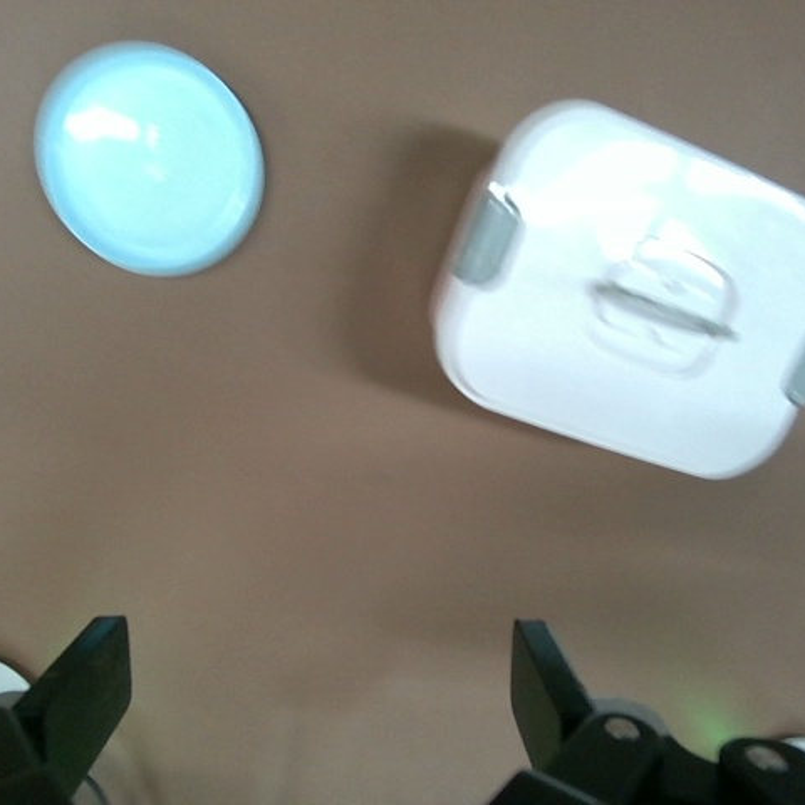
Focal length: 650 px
the light blue plate width across (mm)	204
